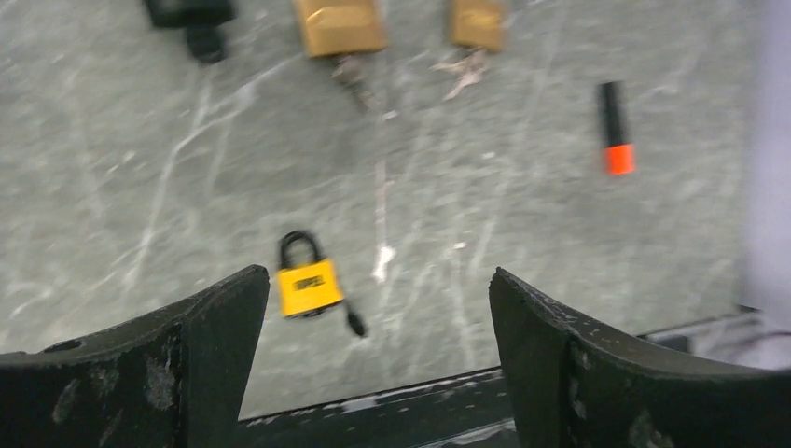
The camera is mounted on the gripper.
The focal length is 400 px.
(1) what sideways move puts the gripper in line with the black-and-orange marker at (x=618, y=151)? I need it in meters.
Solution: right: 0.263 m
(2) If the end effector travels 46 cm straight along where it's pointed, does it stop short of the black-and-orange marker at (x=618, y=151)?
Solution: no
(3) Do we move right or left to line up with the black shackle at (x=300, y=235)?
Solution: left
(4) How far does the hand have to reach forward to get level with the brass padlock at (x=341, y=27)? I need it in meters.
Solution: 0.243 m
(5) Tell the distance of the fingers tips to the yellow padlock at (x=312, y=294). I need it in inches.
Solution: 7.0 in
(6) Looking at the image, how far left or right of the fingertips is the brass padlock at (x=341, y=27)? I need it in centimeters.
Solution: left: 3.8 cm
